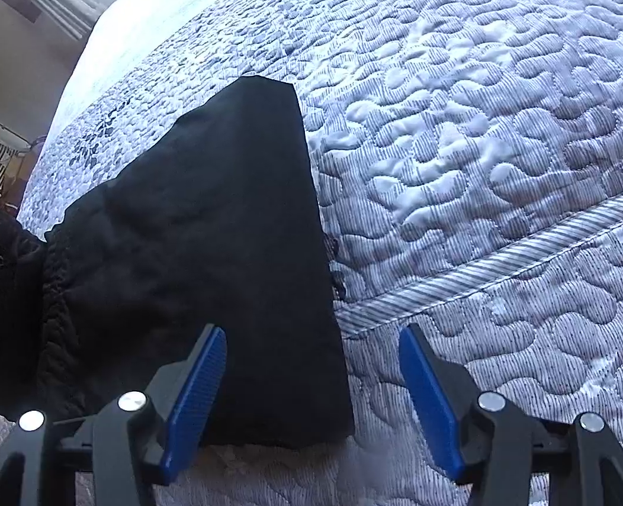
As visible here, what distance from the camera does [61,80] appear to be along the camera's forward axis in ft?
5.939

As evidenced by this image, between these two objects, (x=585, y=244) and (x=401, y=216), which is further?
(x=401, y=216)

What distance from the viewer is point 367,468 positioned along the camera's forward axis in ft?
0.581

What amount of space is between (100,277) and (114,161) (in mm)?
314

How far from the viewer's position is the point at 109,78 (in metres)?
0.733

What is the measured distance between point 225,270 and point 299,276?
0.132ft

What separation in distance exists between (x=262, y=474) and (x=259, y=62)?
0.389m

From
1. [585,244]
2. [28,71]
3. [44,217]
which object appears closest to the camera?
[585,244]

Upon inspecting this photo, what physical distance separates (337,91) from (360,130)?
5.0 cm

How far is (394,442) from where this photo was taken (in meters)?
0.176

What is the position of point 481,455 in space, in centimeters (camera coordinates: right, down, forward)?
(3.6, 4.3, 6.2)

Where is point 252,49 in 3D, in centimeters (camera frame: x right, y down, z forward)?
(-7.2, -24.5, 38.6)

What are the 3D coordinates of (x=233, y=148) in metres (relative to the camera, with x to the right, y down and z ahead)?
(-0.048, -0.063, 0.211)

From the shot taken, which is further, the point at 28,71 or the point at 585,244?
the point at 28,71

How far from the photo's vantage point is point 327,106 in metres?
0.273

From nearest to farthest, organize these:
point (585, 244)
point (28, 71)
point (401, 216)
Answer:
point (585, 244) → point (401, 216) → point (28, 71)

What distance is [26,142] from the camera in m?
2.026

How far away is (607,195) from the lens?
0.157 m

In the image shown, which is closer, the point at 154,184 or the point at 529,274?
the point at 529,274

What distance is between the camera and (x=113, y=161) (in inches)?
18.99

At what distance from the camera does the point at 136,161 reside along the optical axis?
26.3cm

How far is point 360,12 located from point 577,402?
36.7 cm

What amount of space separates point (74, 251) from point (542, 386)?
35.5 cm
